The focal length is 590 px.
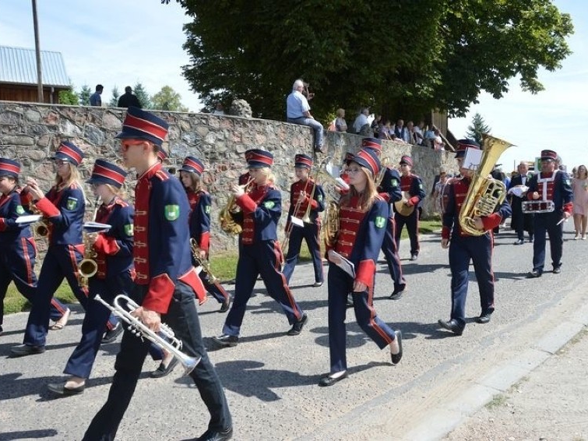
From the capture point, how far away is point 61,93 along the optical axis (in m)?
38.8

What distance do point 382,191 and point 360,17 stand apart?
10292 millimetres

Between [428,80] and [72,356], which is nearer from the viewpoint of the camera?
[72,356]

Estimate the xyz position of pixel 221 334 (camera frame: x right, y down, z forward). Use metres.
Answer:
(-0.74, 1.17, 6.04)

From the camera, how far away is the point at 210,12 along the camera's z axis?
18.8 m

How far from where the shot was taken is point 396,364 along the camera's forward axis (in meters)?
5.34

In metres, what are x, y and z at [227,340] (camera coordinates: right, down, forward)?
(-0.66, 1.20, 5.88)

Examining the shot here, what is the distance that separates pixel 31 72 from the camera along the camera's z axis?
3110cm

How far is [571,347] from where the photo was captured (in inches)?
230

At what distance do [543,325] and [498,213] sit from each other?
1.38 meters

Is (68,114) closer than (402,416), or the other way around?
(402,416)

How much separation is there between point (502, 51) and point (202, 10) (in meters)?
11.3

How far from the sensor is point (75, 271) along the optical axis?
569 cm

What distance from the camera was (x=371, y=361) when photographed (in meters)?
5.43

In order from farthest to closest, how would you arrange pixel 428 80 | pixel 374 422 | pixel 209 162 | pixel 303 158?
1. pixel 428 80
2. pixel 209 162
3. pixel 303 158
4. pixel 374 422

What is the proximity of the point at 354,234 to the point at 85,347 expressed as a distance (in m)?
2.35

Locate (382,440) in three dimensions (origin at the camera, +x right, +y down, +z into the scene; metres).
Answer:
(0.59, 1.47, 3.90)

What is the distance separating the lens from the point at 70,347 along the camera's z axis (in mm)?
5959

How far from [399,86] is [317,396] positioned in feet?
55.0

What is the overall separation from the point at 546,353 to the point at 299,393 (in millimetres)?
2588

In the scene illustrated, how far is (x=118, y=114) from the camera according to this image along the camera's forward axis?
408 inches

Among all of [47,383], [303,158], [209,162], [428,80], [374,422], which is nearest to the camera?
[374,422]

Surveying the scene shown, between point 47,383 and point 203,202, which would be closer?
point 47,383
